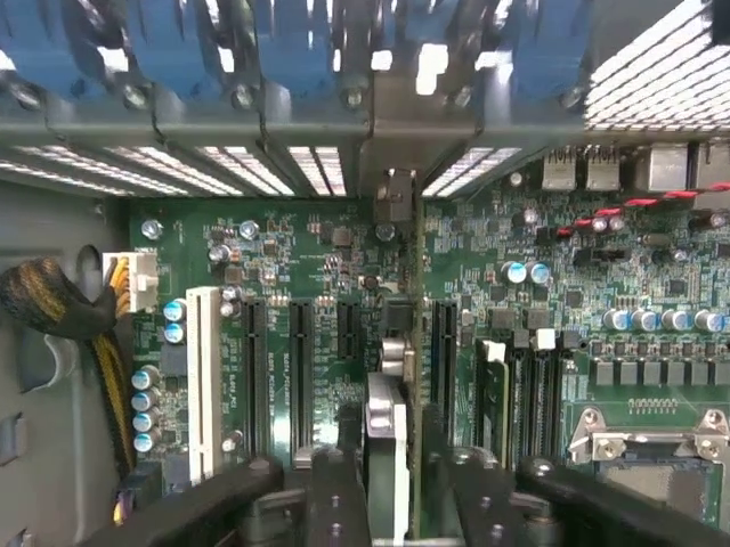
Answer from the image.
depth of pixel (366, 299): 19.6 centimetres
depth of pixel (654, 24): 8.3 centimetres
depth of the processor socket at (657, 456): 19.9 centimetres
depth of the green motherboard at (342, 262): 19.5 centimetres
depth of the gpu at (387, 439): 12.7 centimetres
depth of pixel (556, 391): 19.6 centimetres
